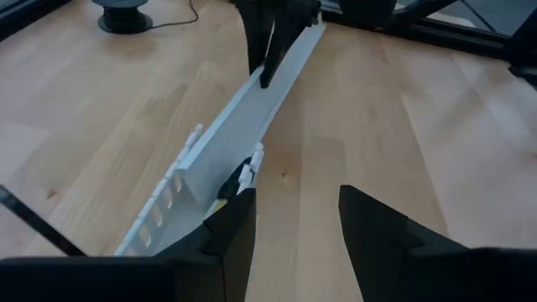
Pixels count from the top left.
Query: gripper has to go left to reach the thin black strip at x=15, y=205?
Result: yes
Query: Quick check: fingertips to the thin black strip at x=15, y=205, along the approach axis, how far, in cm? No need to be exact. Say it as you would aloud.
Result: six centimetres
